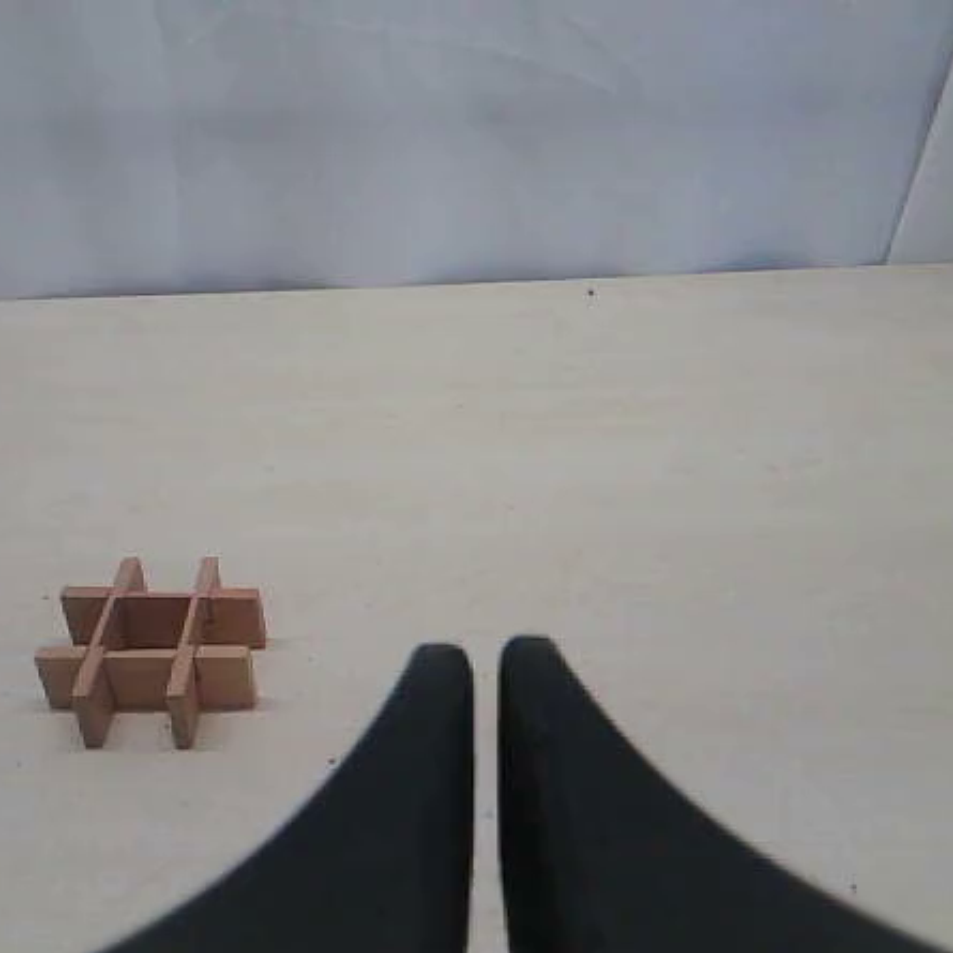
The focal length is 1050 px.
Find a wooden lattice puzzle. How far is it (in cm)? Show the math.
Location: (153, 652)
Edge pixels: (37, 652), (249, 652)
Span in pixels = 249 − 37 = 212 px
Actual span ≈ 7.5 cm
Distance = focal length × actual span / span in pixels = 1050 × 7.5 / 212 = 37.1 cm
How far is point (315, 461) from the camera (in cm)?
52.1
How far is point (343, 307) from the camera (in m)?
0.676
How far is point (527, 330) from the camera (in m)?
0.641
